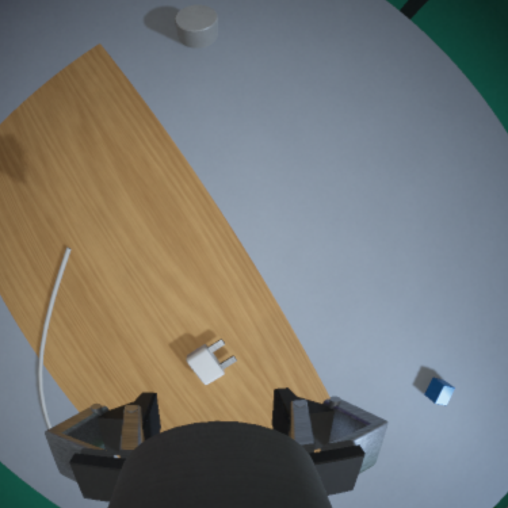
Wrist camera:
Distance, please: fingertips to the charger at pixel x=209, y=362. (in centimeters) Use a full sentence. Distance from the claw tips to the charger at pixel x=209, y=362 is estimated at 16.6 centimeters.
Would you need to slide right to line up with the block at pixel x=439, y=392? Yes.
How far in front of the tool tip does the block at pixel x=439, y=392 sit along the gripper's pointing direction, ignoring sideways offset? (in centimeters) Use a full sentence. Along the tool axis, the block at pixel x=439, y=392 sits beyond the tool tip by 14.2 centimeters.
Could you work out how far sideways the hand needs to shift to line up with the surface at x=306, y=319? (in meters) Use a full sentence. Measured left/right from the fingertips, the surface at x=306, y=319 sits 0.099 meters right.
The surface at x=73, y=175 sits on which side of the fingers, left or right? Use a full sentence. With respect to the fingers, the surface at x=73, y=175 is located on the left.
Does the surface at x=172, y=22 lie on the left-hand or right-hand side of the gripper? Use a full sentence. Compared with the jaws, the surface at x=172, y=22 is off to the left.
